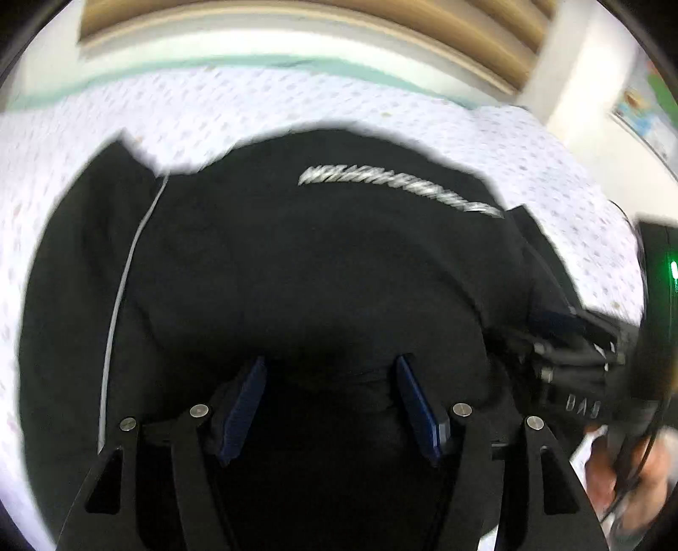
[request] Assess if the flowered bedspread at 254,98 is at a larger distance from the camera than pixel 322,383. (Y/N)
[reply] Y
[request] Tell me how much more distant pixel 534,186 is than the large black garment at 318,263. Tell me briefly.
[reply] Depth-wise, pixel 534,186 exceeds the large black garment at 318,263 by 31.4 cm.
